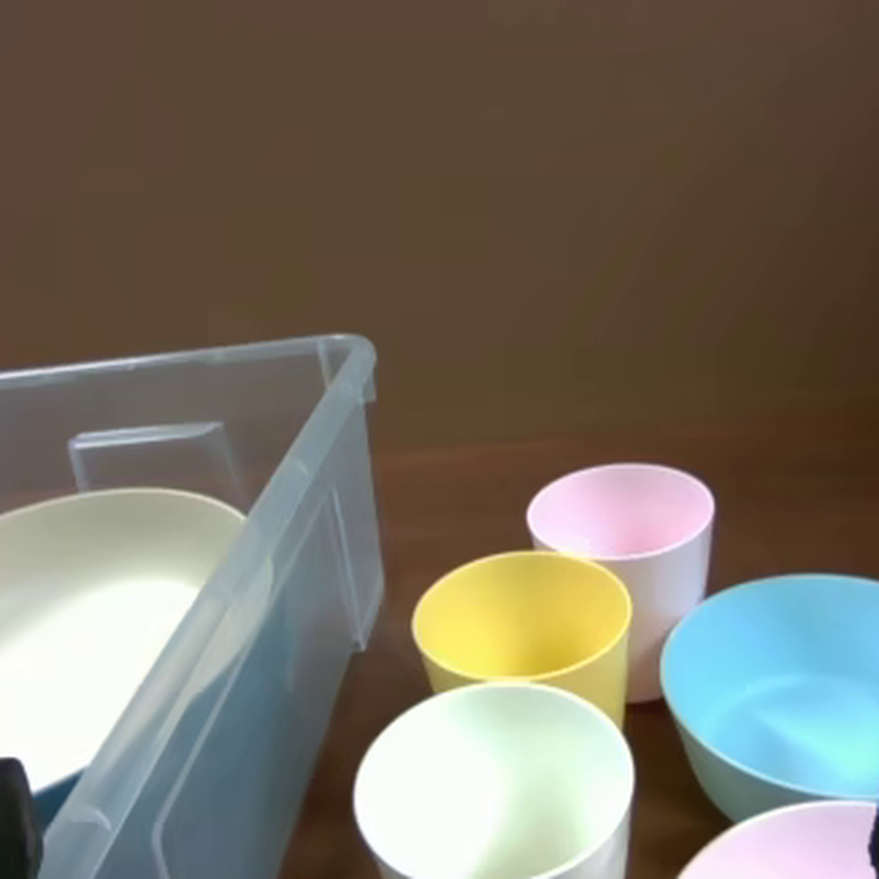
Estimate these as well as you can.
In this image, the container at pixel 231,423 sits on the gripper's left.
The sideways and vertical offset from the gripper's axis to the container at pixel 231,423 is 13.1 cm to the left and 9.0 cm down.
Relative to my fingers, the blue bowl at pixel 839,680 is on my right.
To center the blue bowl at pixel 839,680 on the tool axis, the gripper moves 14.8 cm to the right and 15.3 cm down.
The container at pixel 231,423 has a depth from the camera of 45.6 cm.
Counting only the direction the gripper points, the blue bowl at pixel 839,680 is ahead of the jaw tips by 22.5 cm.
